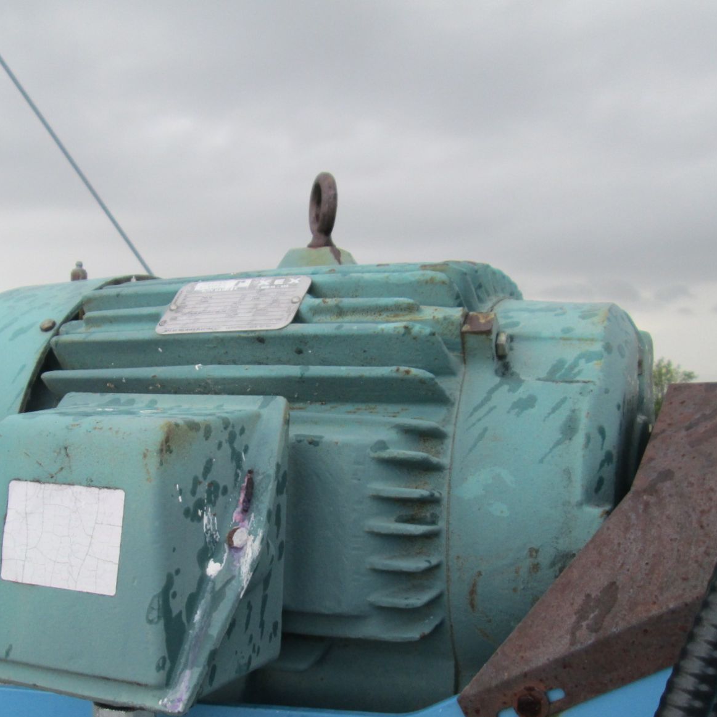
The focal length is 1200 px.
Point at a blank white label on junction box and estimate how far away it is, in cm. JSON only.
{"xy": [63, 535], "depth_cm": 81.1}
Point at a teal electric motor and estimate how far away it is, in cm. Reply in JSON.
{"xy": [261, 476], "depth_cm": 87.2}
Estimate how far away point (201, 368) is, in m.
1.00
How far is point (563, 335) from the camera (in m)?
0.95
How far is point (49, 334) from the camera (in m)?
1.10
